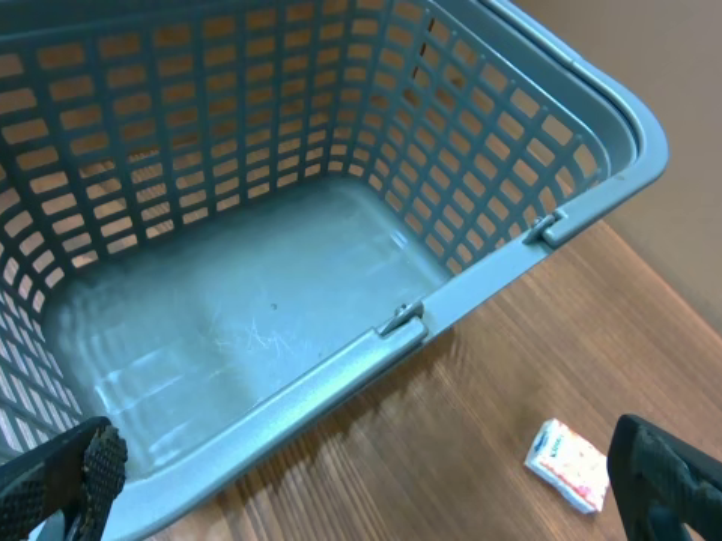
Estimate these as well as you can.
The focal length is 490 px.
[request] distance from camera to the spot at pixel (609, 81)?
[reply] approx. 0.344m
[request] distance from camera to the spot at pixel (700, 353)?
[reply] approx. 0.597m
[request] distance from camera to the spot at pixel (635, 510)?
[reply] approx. 0.085m
[request] distance from camera to the spot at pixel (527, 331)?
[reply] approx. 0.559m
